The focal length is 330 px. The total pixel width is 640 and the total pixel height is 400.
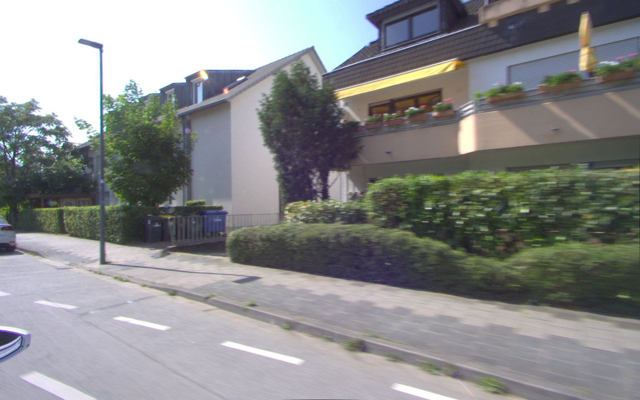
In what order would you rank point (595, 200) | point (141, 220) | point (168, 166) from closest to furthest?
point (595, 200) → point (141, 220) → point (168, 166)

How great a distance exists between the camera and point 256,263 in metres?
8.10

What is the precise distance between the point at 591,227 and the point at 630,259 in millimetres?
917

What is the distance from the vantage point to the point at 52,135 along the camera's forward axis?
28360 millimetres

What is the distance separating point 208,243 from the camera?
12145mm

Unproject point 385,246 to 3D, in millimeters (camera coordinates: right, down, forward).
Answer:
(1171, 697, 5905)

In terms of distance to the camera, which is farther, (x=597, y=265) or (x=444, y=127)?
(x=444, y=127)

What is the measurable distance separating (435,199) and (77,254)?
11.7 meters

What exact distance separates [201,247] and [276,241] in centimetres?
562

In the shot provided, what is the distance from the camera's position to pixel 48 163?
27.3m

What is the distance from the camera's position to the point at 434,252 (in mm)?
5272

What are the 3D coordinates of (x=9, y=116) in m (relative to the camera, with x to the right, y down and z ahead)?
(-25.07, -6.97, 26.39)

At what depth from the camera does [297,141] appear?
9.55 m

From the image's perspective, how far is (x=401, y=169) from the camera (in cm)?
1201

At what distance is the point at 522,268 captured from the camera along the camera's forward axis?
15.4 ft

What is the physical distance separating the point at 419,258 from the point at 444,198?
1350mm

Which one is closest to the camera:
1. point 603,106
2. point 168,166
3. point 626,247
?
point 626,247

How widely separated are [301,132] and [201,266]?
458cm

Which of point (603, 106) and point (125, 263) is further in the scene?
point (125, 263)

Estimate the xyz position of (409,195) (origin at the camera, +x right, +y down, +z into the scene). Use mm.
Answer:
(1780, -197, 6552)

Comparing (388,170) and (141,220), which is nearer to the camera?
(388,170)

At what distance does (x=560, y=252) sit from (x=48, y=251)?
48.6 ft

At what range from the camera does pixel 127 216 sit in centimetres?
1302
